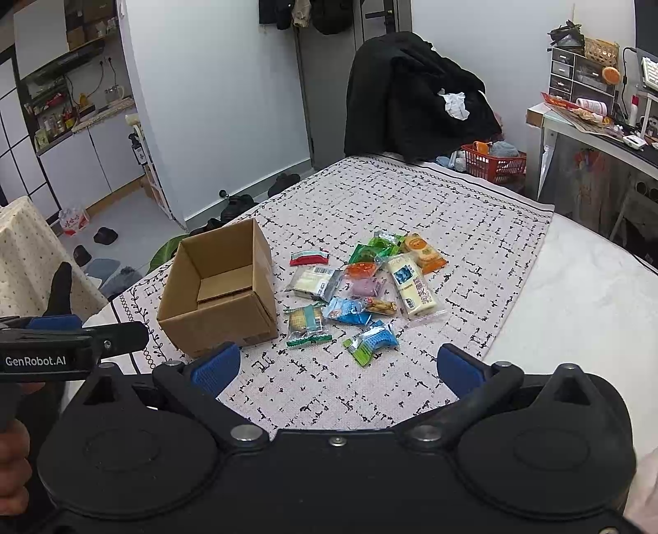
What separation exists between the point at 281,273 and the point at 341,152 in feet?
4.51

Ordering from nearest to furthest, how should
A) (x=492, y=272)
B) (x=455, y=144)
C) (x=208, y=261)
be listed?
(x=492, y=272) < (x=208, y=261) < (x=455, y=144)

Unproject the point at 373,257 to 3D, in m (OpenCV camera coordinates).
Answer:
(0.062, -0.024, 0.532)

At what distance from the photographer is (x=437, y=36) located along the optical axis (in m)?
0.93

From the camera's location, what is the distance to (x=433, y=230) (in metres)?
0.60

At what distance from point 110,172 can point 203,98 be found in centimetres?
146.8

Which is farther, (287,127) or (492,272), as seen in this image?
(287,127)

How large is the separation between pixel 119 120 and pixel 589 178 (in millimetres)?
3042

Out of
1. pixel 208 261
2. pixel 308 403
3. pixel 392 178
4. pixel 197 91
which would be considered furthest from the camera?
pixel 197 91

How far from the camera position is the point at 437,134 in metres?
0.82

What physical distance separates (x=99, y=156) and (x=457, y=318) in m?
2.82

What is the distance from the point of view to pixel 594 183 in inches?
26.87

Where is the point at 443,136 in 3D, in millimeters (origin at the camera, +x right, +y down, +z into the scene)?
(321, -407, 828)

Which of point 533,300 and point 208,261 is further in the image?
point 208,261

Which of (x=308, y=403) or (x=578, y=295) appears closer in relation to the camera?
(x=308, y=403)

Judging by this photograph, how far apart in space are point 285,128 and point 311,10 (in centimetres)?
78.2

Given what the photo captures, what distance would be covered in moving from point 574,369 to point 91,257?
2236 millimetres

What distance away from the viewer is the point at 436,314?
0.43 metres

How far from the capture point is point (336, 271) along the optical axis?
527mm

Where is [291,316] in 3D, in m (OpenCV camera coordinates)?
(-0.069, 0.068, 0.450)

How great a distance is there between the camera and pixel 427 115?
79.0 cm

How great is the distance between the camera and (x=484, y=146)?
77.4 centimetres

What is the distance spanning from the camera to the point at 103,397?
64mm
